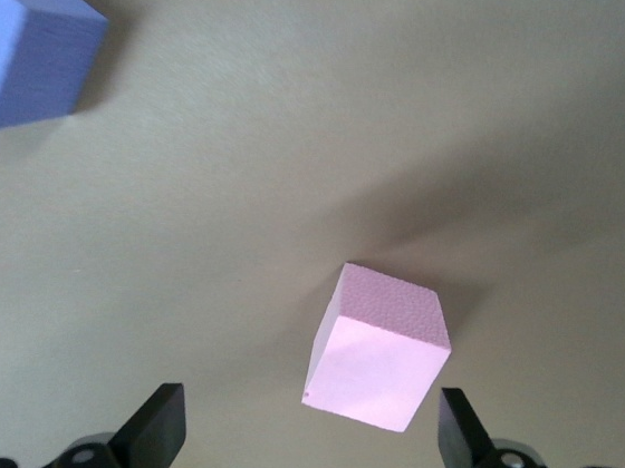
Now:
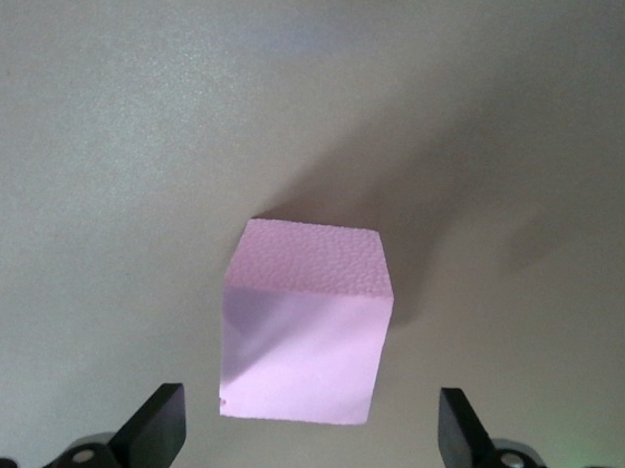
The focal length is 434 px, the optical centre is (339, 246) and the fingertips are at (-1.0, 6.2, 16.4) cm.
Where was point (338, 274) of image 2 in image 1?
[413, 323]
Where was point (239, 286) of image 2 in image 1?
[349, 319]
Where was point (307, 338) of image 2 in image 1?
[382, 363]
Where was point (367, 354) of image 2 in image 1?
[421, 383]
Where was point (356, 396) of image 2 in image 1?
[403, 410]
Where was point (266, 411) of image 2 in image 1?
[335, 407]
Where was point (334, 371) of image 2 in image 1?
[393, 390]
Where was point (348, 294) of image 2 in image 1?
[421, 340]
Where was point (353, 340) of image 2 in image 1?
[414, 371]
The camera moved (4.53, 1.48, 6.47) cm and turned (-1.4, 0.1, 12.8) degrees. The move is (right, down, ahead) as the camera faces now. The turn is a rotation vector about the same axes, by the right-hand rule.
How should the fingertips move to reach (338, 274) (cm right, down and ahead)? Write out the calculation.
Match in image 1: (413, 323)
Lens distortion: small
Without the rotation = (413, 323) rotated by (1.4, -0.1, -12.8) degrees = (426, 294)
Shift in x = 426 - 338 = 88 px
Pixels from centre = 426 - 339 = 87 px
Depth = (focal length × move right - pixels from centre × move ahead) / shift = (434 × 4.53 - 87 × 6.47) / 88 = (1966.02 - 562.89) / 88 = 1403.13 / 88 = 15.9 cm
Right of the camera = (x - centre x) × depth / focal length = (338 - 339) × 15.9 / 434 = 0.0 cm
Down from the camera = (y - centre y) × depth / focal length = (274 - 246) × 15.9 / 434 = 1.0 cm
From the fingertips = (right, down, depth) - fingertips = (0.0, 1.0, 15.9) - (-1.0, 6.2, 16.4) = (1.0, -5.2, -0.5) cm
Between the fingers? no
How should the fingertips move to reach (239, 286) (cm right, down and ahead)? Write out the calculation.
Match in image 1: (349, 319)
Lens distortion: small
Without the rotation = (349, 319) rotated by (1.4, -0.1, -12.8) degrees = (363, 304)
Shift in x = 363 - 239 = 124 px
Pixels from centre = 363 - 339 = 24 px
Depth = (focal length × move right - pixels from centre × move ahead) / shift = (434 × 4.53 - 24 × 6.47) / 124 = (1966.02 - 155.28) / 124 = 1810.74 / 124 = 14.6 cm
Right of the camera = (x - centre x) × depth / focal length = (239 - 339) × 14.6 / 434 = -3.4 cm
Down from the camera = (y - centre y) × depth / focal length = (286 - 246) × 14.6 / 434 = 1.3 cm
From the fingertips = (right, down, depth) - fingertips = (-3.4, 1.3, 14.6) - (-1.0, 6.2, 16.4) = (-2.4, -4.9, -1.8) cm
Between the fingers? no
